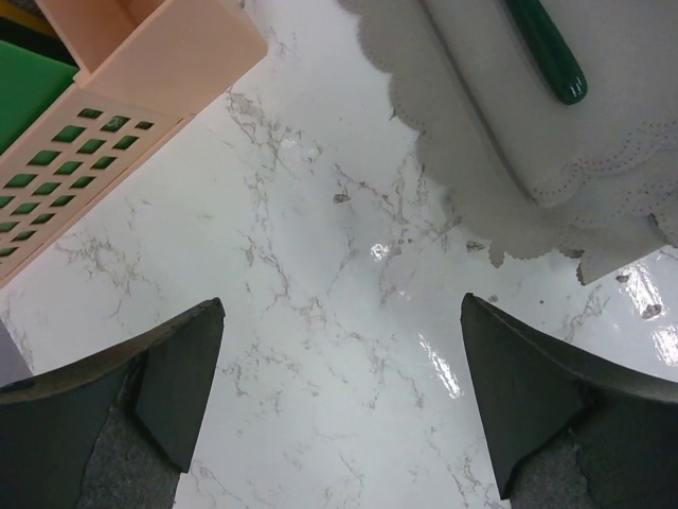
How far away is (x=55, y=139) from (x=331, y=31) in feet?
0.528

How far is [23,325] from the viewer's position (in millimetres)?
323

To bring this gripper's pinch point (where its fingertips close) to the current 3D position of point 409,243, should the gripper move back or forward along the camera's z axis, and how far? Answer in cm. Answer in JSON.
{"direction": "forward", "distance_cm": 10.4}

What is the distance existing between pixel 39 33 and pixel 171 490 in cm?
19.4

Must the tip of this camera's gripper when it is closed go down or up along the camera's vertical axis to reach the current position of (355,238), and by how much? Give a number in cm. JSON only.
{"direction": "up", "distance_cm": 3.0}

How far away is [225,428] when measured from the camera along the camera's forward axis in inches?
11.86

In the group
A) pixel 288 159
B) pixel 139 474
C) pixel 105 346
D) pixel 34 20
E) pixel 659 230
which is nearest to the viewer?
pixel 139 474

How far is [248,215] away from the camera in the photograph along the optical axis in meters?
0.272

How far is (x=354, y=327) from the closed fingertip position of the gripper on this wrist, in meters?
0.123

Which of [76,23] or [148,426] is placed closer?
[148,426]

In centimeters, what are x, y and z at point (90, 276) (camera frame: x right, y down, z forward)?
(-18.7, 1.5, 30.4)

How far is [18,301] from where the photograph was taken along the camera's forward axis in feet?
1.052

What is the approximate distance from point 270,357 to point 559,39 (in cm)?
25.2

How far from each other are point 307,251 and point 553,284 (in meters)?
0.149

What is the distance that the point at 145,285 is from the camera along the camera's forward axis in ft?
0.969

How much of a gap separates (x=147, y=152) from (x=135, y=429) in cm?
23.1

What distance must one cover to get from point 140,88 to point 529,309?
0.245 metres

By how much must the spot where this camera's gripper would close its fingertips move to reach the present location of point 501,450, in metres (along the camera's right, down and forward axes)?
(0.044, 0.034, -0.037)

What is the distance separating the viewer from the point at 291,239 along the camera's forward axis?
10.56 inches

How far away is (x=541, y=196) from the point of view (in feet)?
0.709

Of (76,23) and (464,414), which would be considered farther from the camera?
(464,414)

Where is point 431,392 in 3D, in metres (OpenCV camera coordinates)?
(0.056, 0.088, 0.266)

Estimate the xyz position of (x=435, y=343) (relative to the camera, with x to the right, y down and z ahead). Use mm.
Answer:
(57, 54, 260)

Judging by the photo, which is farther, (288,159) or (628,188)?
(288,159)

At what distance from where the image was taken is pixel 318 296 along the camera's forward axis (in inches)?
10.66

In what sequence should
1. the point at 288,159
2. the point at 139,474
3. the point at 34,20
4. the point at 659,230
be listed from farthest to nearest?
the point at 288,159 → the point at 659,230 → the point at 34,20 → the point at 139,474

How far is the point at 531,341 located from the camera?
99mm
